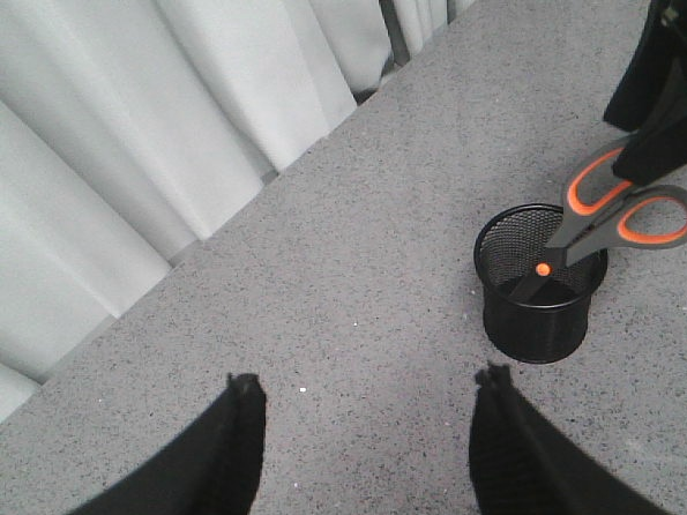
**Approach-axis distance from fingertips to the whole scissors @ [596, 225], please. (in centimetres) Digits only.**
26.2

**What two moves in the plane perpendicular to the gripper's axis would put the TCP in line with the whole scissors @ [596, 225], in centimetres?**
right: 15.3 and down: 4.3

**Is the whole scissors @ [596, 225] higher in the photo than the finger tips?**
yes

